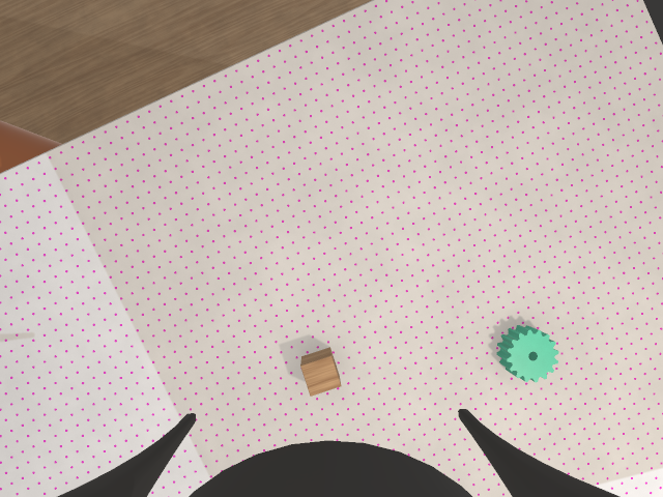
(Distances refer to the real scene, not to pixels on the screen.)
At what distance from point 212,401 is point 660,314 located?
49.0 centimetres

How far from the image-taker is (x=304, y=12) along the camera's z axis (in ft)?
3.74

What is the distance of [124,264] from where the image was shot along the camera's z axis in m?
0.40

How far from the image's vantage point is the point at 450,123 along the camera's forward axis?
405mm

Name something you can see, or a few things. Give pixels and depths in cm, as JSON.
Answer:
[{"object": "cube", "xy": [320, 372], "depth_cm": 37.3}, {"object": "gear", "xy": [527, 353], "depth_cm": 39.0}]

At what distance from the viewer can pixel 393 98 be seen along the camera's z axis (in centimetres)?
40.2

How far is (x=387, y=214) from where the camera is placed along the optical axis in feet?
1.33

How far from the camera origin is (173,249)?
15.62 inches

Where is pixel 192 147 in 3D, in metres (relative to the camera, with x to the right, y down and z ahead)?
(-0.143, -0.104, 0.395)

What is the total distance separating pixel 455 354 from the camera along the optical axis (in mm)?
410

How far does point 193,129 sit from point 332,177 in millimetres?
151

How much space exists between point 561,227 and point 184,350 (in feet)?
1.38

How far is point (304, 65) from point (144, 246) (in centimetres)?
24.9

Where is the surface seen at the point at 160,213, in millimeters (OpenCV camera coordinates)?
(-176, -36, 395)

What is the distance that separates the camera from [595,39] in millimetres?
409
